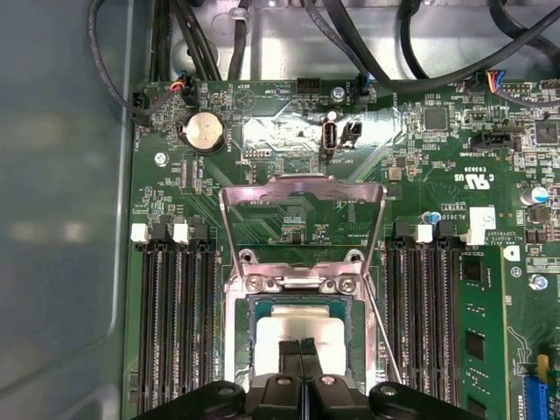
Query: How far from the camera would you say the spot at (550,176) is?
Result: That's 179 millimeters.
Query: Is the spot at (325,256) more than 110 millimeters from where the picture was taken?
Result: Yes
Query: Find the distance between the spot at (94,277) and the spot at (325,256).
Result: They're about 110 millimeters apart.
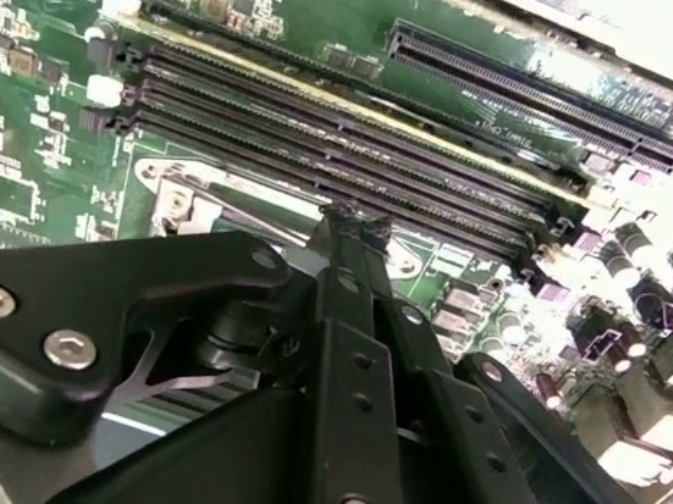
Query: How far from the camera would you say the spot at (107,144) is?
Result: That's 185 millimeters.
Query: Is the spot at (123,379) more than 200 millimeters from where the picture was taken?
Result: No
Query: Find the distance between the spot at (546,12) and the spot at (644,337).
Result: They're about 156 millimeters apart.
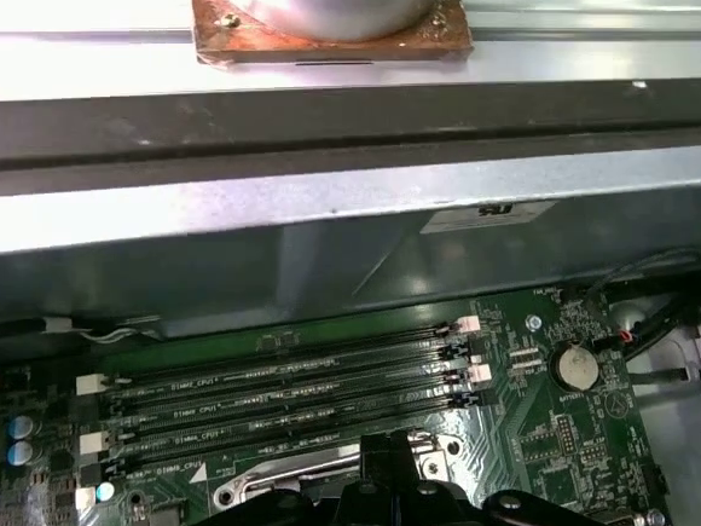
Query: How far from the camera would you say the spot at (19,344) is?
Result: That's 158 millimeters.
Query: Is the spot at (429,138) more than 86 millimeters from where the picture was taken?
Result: No
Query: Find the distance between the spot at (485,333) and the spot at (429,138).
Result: They're about 169 millimeters apart.
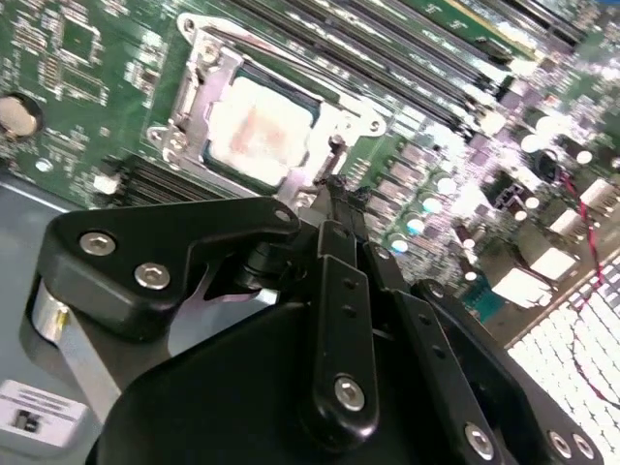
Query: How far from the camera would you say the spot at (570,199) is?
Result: That's 187 millimeters.
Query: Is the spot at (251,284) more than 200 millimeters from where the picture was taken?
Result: No
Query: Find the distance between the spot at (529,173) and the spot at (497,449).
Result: They're about 161 millimeters apart.
